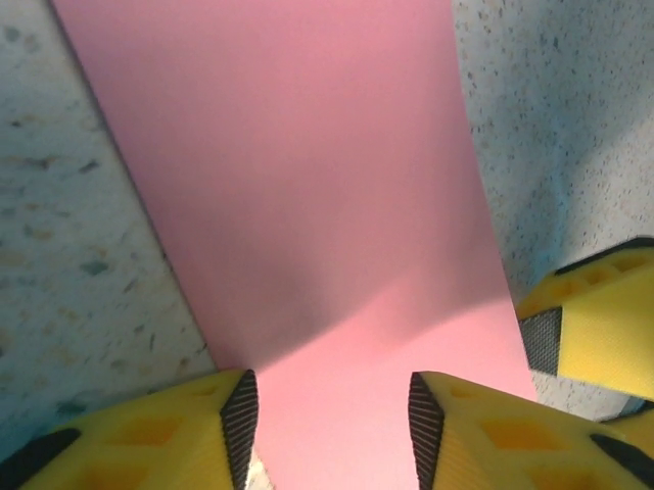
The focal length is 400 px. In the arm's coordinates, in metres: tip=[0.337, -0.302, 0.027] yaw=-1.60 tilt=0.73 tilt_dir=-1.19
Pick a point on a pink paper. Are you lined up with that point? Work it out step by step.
Pink paper: at (291, 135)
Where the gripper would land if lowered straight down: (300, 368)
Gap right in the picture ≈ -0.002 m
Gap up in the picture ≈ 0.059 m
Picture right, in the arm's axes = (cos(yaw), sin(yaw)) = (cos(-1.60), sin(-1.60)) = (-0.029, -1.000)
Picture up, in the arm's axes = (-sin(yaw), cos(yaw)) = (1.000, -0.029)
Move = gap right × picture right + gap up × picture up = -0.002 × (-0.029, -1.000) + 0.059 × (1.000, -0.029) = (0.059, 0.000) m
Goal = tip + move = (0.337, -0.302) + (0.059, 0.000) = (0.396, -0.302) m
Length of the move = √(0.059² + 0.000²) = 0.059 m
Lined up (within 0.02 m)? 0.059 ≥ 0.02, so no
